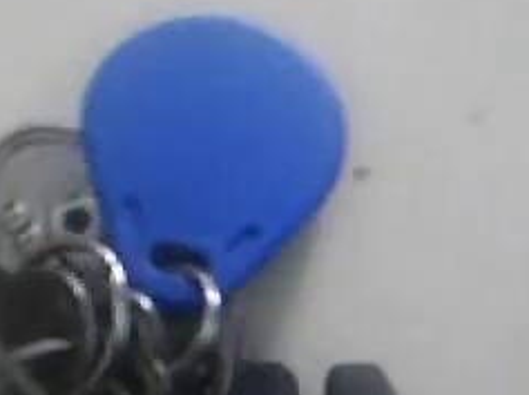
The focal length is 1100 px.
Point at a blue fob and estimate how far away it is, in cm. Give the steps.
Pixel: (215, 130)
Edge pixels: (162, 24), (265, 259)
Size in the image = √((265 − 162)² + (259 − 24)²) = 257 px
Physical size ≈ 3.1 cm
Distance = focal length × physical size ÷ size in the image = 1100 × 3.1 ÷ 257 = 13.3 cm
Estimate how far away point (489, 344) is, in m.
0.137
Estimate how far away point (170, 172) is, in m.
0.127
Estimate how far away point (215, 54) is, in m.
0.130
